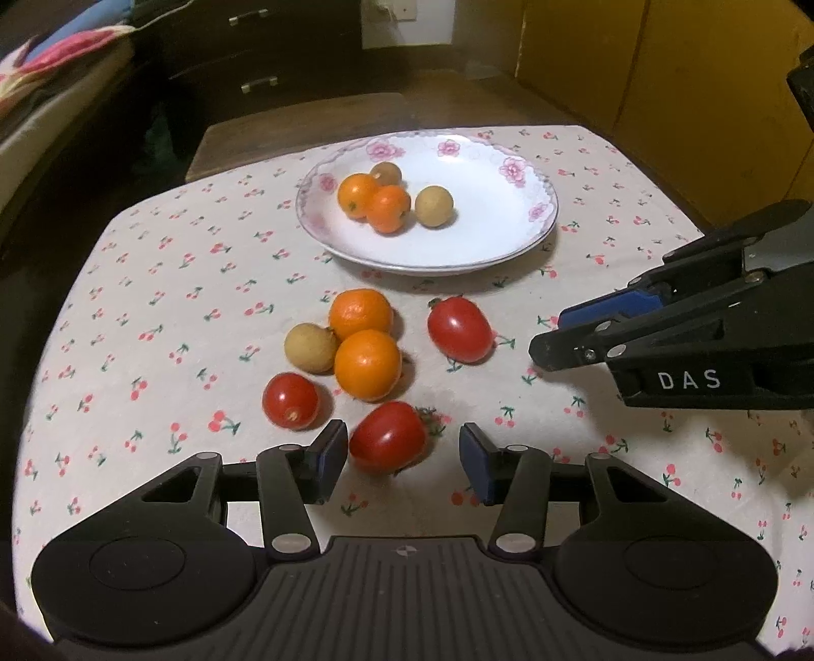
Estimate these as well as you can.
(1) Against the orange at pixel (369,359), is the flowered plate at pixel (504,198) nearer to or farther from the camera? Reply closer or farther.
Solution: Farther.
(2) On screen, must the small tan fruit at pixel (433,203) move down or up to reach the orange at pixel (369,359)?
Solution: Down.
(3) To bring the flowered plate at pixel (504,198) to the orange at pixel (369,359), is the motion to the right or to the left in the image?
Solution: Left.
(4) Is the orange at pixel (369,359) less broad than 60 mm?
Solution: Yes.
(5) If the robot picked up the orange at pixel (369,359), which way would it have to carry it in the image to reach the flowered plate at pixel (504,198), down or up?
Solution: Up.
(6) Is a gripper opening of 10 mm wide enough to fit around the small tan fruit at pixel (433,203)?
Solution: No.
